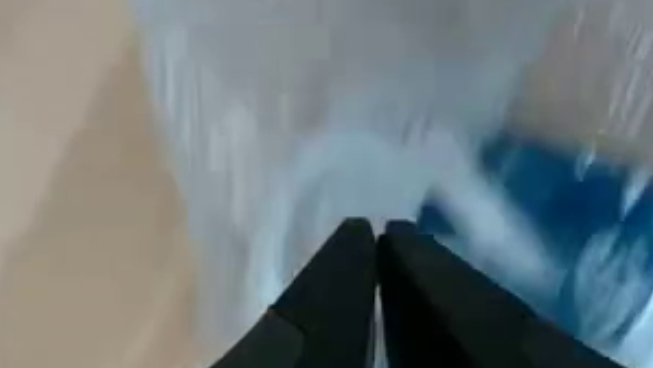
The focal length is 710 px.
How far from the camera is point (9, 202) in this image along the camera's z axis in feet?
0.712

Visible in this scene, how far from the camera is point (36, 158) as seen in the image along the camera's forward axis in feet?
0.710

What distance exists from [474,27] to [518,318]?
5.86 inches

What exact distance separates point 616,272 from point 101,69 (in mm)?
155

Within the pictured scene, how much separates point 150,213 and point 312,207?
0.160 feet

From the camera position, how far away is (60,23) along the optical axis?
215 millimetres

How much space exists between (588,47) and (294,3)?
8.7 cm

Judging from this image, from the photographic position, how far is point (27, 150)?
0.216m

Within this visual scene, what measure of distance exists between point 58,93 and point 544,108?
146 mm

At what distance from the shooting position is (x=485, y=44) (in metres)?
0.208

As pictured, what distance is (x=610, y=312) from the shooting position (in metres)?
0.174

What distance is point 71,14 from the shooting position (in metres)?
0.215

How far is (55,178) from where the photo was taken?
0.709ft

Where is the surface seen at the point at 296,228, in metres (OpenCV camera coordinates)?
(-0.009, 0.013, 0.212)

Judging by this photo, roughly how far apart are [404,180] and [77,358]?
0.111 metres

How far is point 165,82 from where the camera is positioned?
0.701 ft

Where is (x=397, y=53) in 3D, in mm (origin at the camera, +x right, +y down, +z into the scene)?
(21, -39, 210)

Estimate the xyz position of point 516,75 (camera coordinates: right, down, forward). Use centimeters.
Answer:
(5.5, -3.2, 20.8)
